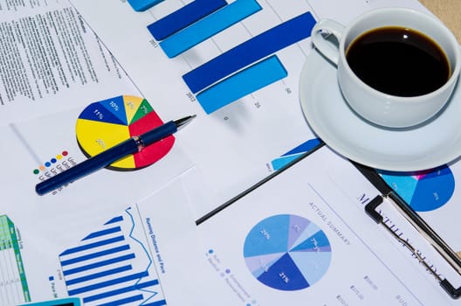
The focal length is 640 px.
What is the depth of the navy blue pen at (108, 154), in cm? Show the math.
Opposite edges: (36, 192), (195, 115)
True span across the line of sight: about 19.5 cm
Apparent span = sqrt((195 - 36)^2 + (192 - 115)^2) = 177 px
Depth = focal length * true span / apparent span = 640 * 19.5 / 177 = 70.5 cm
